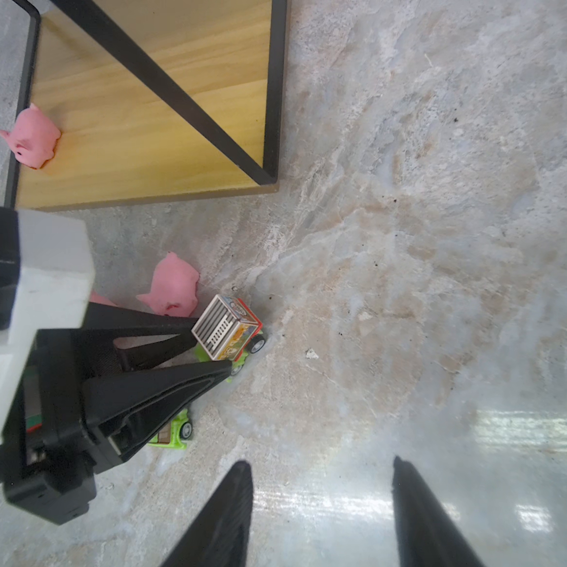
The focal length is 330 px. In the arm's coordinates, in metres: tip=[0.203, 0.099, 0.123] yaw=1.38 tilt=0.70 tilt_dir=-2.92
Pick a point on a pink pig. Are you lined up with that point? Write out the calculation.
Pink pig: at (172, 289)
Spot straight below the gripper: (379, 411)
Gap right in the picture ≈ -0.138 m
Gap up in the picture ≈ 0.075 m
Picture right, in the arm's axes = (cos(yaw), sin(yaw)) = (cos(1.38), sin(1.38)) = (0.190, 0.982)
Picture up, in the arm's axes = (-sin(yaw), cos(yaw)) = (-0.982, 0.190)
Move = gap right * picture right + gap up * picture up = -0.138 * (0.190, 0.982) + 0.075 * (-0.982, 0.190) = (-0.100, -0.121) m
Goal = tip + move = (0.203, 0.099) + (-0.100, -0.121) = (0.103, -0.022) m
Distance to move = sqrt((-0.100)^2 + (-0.121)^2) = 0.157 m
Lined up (within 0.02 m)? 0.157 >= 0.02, so no
